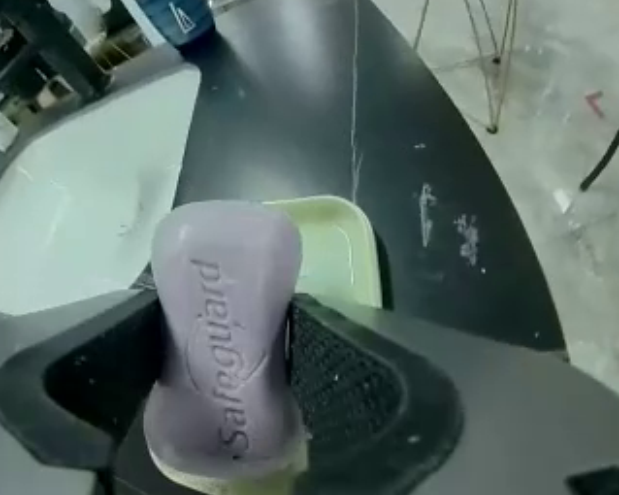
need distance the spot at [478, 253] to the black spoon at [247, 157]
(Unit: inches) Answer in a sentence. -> No black spoon in view, so I can't say.
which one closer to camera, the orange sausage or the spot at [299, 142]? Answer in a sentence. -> There isn't an orange sausage in this view.
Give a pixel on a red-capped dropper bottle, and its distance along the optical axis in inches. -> I can't spot any red-capped dropper bottle.
